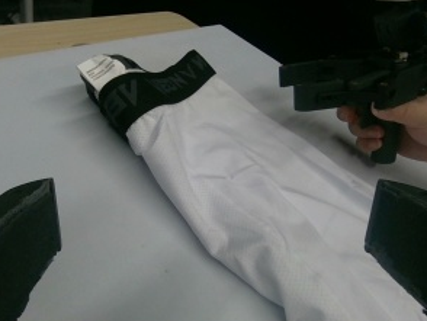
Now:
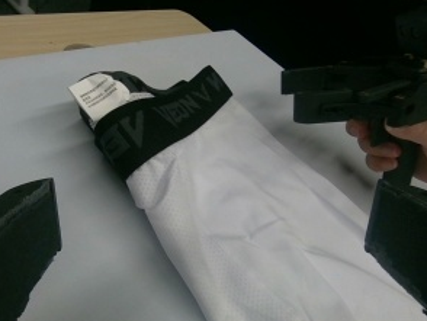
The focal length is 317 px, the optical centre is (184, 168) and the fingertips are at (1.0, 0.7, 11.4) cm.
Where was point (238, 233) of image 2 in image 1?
[221, 174]
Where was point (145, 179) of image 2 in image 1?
[141, 130]
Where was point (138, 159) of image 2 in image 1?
[134, 114]
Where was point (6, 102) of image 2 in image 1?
[27, 86]
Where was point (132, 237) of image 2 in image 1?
[133, 181]
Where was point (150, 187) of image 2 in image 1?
[144, 136]
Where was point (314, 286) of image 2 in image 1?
[284, 211]
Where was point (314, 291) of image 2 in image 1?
[284, 213]
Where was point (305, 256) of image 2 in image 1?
[278, 190]
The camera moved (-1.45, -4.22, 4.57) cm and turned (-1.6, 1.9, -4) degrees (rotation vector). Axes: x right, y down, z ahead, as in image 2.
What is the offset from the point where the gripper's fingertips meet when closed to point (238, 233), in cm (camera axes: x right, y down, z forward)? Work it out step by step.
Match in image 1: (221, 174)
Lens distortion: small
Corrected for the turn = (221, 174) rotated by (1.6, -1.9, 4) degrees = (210, 167)
Disparity in y = 167 - 233 = -66 px
Pixels from centre = 167 - 168 = -1 px
Depth = (focal length * move down - pixels from centre * move ahead) / disparity = (317 * (-4.22) - (-1) * 4.57) / (-66) = (-1337.74 - (-4.57)) / (-66) = -1333.17 / (-66) = 20.2 cm
Right of the camera = (x - centre x) * depth / focal length = (238 - 184) * 20.2 / 317 = 3.4 cm
Down from the camera = (y - centre y) * depth / focal length = (233 - 168) * 20.2 / 317 = 4.1 cm
Offset = (right, down, depth) - fingertips = (3.4, 4.1, 20.2) - (1.0, 0.7, 11.4) = (2.4, 3.4, 8.8) cm
Would the fingertips close on that exact spot? no
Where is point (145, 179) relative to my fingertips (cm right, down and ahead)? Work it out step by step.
Match in image 1: (141, 130)
Lens distortion: small
Corrected for the turn = (141, 130) rotated by (1.6, -1.9, 4) degrees = (133, 117)
Disparity in y = 117 - 179 = -62 px
Pixels from centre = 117 - 168 = -51 px
Depth = (focal length * move down - pixels from centre * move ahead) / disparity = (317 * (-4.22) - (-51) * 4.57) / (-62) = (-1337.74 - (-233.07)) / (-62) = -1104.67 / (-62) = 17.8 cm
Right of the camera = (x - centre x) * depth / focal length = (145 - 184) * 17.8 / 317 = -2.2 cm
Down from the camera = (y - centre y) * depth / focal length = (179 - 168) * 17.8 / 317 = 0.6 cm
Offset = (right, down, depth) - fingertips = (-2.2, 0.6, 17.8) - (1.0, 0.7, 11.4) = (-3.2, -0.1, 6.4) cm
Would the fingertips close on that exact spot? no
